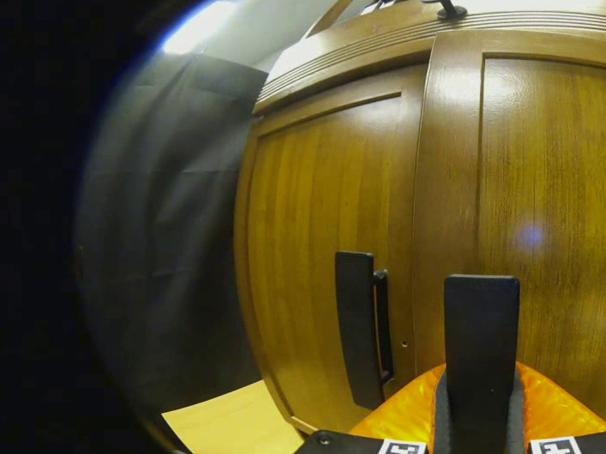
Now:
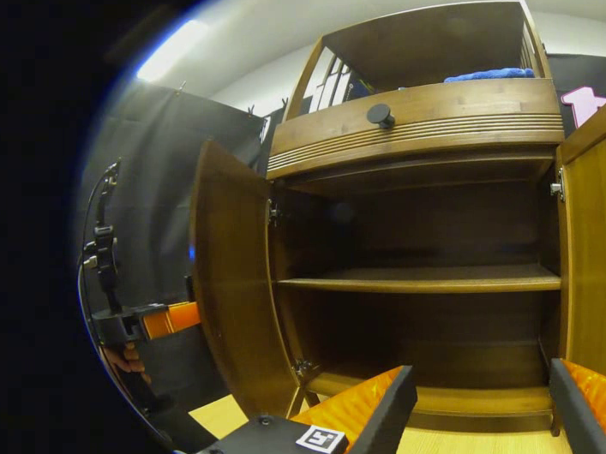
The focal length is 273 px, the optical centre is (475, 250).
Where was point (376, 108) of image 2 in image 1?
moved
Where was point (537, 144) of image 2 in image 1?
moved
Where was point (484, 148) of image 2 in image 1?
moved
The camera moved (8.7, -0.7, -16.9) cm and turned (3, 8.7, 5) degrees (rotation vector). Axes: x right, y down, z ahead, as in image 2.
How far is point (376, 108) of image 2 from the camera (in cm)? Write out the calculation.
Match in image 1: it moved, so can't triangulate
Depth by eye ≈ 16.7 cm
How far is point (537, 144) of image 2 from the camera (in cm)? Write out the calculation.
Match in image 1: it moved, so can't triangulate
Depth by eye ≈ 17.9 cm
